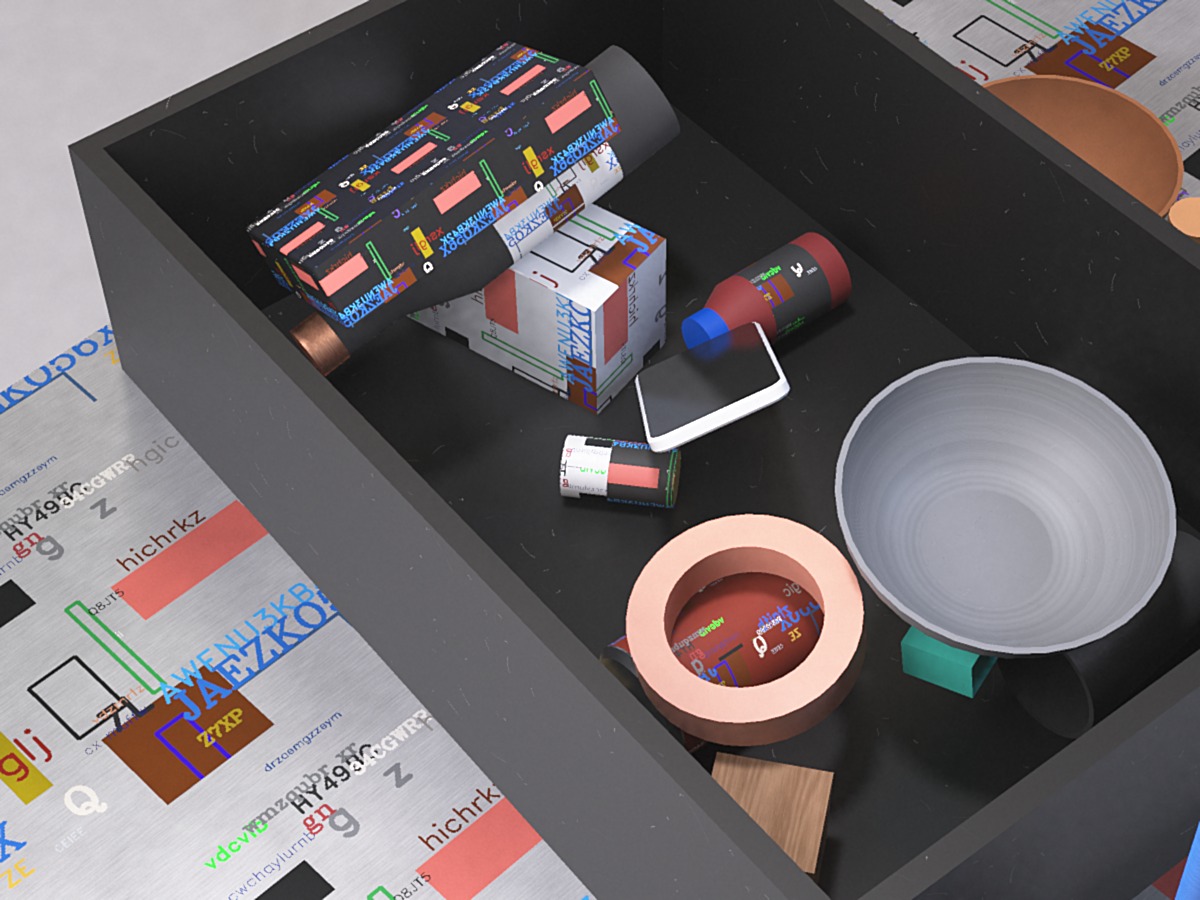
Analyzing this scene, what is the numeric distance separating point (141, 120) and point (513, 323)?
0.23 metres

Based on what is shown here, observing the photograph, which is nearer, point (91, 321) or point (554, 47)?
point (554, 47)

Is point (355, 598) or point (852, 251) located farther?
point (852, 251)

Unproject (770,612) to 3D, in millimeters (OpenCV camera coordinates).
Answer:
(83, 79, 1170)

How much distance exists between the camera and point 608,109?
1213 millimetres

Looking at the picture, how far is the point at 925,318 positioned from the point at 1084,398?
23.8 centimetres

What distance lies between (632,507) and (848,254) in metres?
0.23

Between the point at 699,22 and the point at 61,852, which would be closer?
the point at 61,852

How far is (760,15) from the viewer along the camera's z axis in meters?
1.38

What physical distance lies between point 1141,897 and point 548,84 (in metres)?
0.49

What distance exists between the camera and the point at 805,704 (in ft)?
3.59

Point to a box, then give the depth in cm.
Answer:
(433, 181), 117.9 cm

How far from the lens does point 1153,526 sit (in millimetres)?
1133

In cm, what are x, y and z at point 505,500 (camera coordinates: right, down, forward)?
(-5.1, 2.7, 130.2)

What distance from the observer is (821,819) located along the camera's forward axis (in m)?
1.10

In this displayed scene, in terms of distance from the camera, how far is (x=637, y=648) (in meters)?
1.12

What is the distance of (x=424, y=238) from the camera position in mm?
1185

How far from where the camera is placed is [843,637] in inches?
43.74

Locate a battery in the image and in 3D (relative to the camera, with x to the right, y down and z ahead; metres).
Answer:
(619, 472), at (0.010, 0.012, 1.276)
